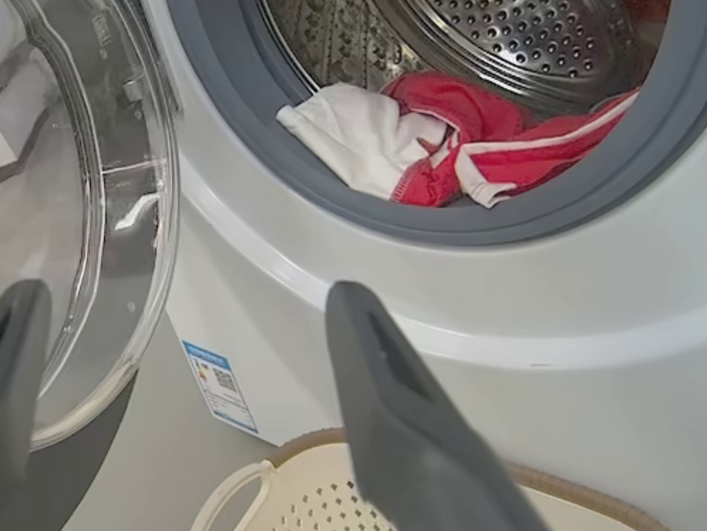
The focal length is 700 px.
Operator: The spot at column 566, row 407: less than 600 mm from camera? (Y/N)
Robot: Y
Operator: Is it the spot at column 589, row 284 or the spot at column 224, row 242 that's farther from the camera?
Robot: the spot at column 224, row 242
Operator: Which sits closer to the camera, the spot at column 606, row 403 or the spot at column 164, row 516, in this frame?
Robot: the spot at column 606, row 403
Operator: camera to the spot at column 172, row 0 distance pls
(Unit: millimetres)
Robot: 421 mm
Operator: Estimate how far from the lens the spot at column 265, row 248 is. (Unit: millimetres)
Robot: 513 mm
